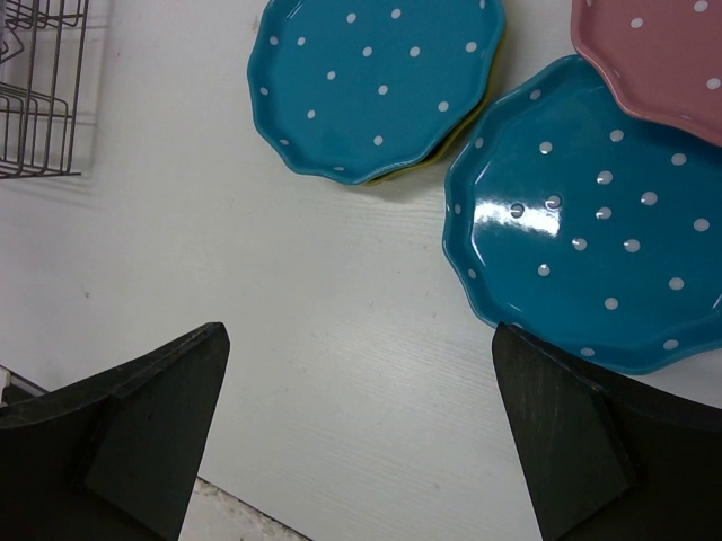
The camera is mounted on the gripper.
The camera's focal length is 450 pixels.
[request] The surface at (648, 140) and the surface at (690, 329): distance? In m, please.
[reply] 0.115 m
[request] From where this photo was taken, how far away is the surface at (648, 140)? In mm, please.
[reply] 265 mm
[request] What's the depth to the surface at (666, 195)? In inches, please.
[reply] 10.3 in
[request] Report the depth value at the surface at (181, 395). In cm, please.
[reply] 11.2 cm
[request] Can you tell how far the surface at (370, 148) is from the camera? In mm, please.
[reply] 319 mm
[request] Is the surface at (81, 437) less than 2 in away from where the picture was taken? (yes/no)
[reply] No
